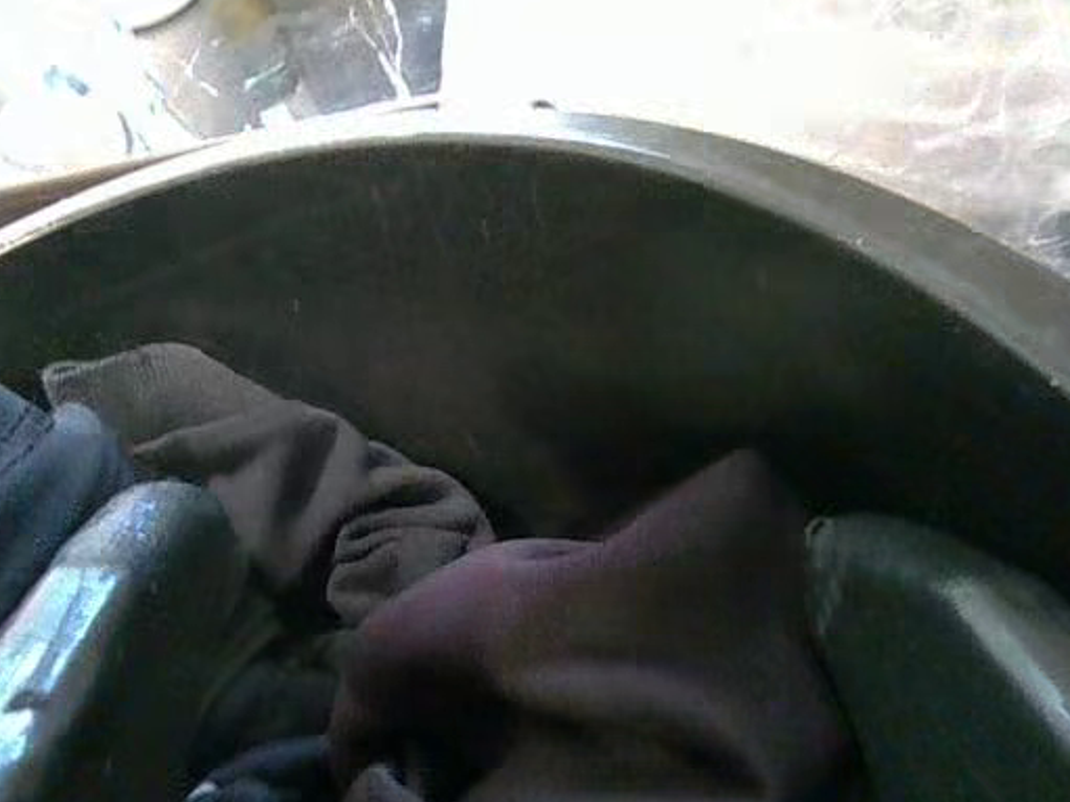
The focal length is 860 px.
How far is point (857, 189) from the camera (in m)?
0.104
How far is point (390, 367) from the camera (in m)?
0.186
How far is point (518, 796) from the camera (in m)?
0.098
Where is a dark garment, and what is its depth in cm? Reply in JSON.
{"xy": [572, 719], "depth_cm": 9.6}
